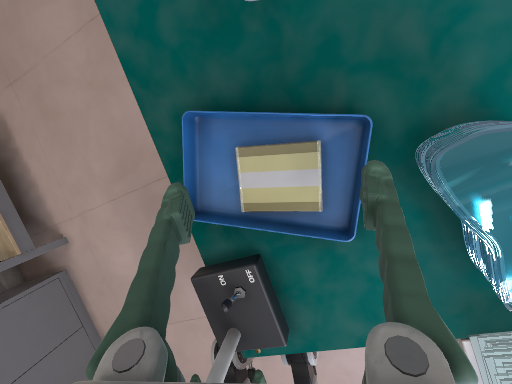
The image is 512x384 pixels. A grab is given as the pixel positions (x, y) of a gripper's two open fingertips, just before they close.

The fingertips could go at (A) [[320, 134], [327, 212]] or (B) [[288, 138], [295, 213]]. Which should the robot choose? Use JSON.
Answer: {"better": "B", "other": "slips"}

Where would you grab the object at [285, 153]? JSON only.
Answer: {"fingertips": [[281, 214], [282, 139]]}

